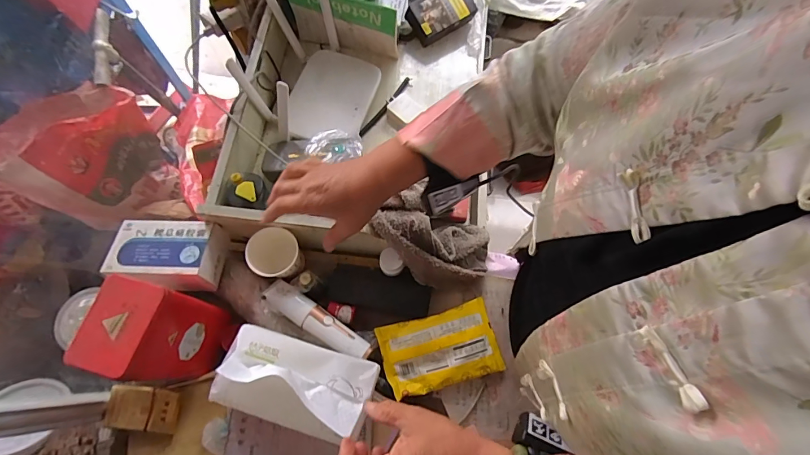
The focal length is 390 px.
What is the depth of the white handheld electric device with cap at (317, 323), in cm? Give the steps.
Opposite edges: (267, 287), (367, 354)
Physical size ≈ 17.3 cm
Size in the image = √((367 - 267)² + (354 - 287)²) = 120 px
Depth = focal length · physical size / size in the image = 390 · 17.3 / 120 = 56.2 cm
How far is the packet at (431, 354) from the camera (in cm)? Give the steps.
Opposite edges: (383, 367), (494, 332)
Physical size ≈ 17.1 cm
Size in the image = √((494 - 383)² + (367 - 332)²) = 116 px
Depth = focal length · physical size / size in the image = 390 · 17.1 / 116 = 57.5 cm
